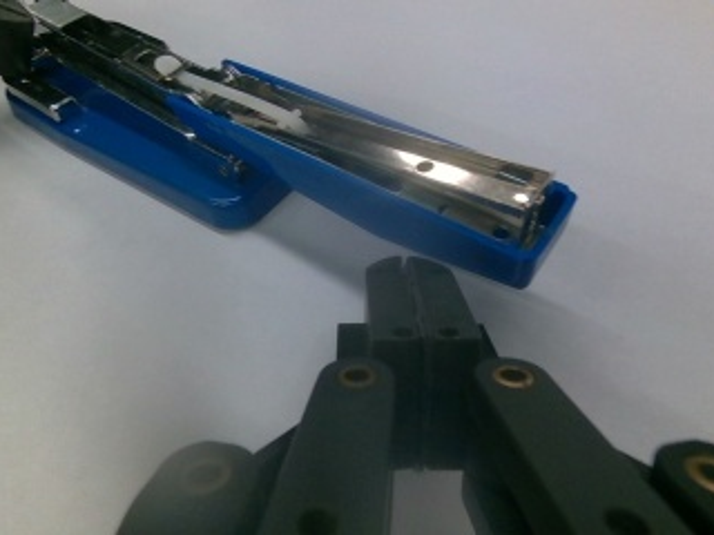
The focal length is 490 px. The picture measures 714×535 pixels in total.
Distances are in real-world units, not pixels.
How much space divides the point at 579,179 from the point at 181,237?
129mm

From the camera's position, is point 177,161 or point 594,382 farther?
point 177,161

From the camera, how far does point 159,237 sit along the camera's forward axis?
0.15m

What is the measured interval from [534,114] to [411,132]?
0.08 metres

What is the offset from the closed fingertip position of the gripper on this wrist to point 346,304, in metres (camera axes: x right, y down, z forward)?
(-0.012, 0.004, 0.021)

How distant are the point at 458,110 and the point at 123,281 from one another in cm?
13.0

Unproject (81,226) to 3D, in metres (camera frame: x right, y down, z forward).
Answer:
(-0.090, -0.013, 0.157)

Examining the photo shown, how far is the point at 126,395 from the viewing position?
12.2cm

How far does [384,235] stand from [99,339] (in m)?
0.08

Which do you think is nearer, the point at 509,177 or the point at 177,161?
the point at 509,177

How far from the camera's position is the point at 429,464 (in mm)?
74

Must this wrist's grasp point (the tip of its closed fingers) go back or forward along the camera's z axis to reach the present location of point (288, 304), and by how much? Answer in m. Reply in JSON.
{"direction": "forward", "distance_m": 0.023}

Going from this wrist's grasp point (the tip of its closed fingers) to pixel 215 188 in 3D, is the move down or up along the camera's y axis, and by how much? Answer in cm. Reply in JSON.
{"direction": "up", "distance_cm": 3.1}

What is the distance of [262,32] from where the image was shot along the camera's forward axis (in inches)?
8.85

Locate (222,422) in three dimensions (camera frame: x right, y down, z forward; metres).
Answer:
(-0.032, 0.037, 0.116)

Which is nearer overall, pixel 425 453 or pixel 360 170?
pixel 425 453

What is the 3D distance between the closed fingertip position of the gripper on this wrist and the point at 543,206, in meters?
0.04

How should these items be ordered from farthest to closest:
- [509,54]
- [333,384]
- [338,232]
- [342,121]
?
[509,54]
[338,232]
[342,121]
[333,384]

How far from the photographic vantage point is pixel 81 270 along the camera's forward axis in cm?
14.7

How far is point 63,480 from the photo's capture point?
0.363 feet

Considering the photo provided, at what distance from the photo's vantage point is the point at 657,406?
0.366 feet

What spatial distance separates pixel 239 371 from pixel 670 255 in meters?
0.12

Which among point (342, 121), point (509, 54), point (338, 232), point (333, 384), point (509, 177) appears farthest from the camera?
point (509, 54)

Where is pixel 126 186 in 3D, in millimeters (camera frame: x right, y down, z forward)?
(-80, -28, 167)

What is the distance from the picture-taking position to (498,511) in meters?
0.06

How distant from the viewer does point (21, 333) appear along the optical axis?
13.5cm

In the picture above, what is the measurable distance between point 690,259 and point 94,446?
0.16 meters
